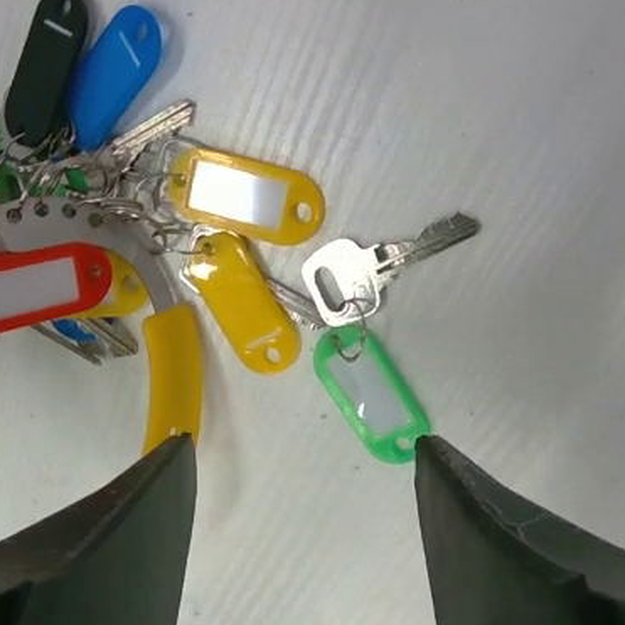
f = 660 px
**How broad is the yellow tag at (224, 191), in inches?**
Approximately 0.9 inches.

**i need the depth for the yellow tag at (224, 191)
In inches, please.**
Maybe 7.8 inches.

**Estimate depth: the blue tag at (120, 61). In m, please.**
Approximately 0.193 meters.

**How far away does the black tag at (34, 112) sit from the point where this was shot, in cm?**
Close to 20.4 centimeters.

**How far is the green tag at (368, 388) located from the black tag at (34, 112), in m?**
Best guess: 0.136 meters.

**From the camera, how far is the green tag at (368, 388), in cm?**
Somewhere near 20.9 centimeters.

